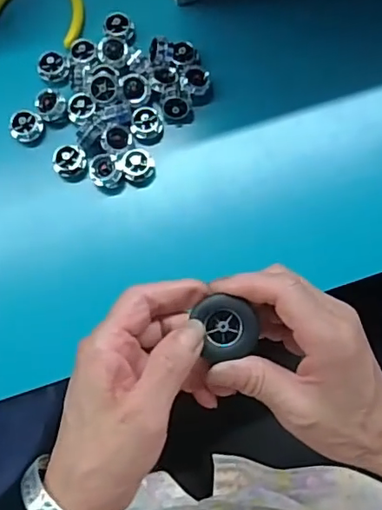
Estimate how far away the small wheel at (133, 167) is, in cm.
42.6
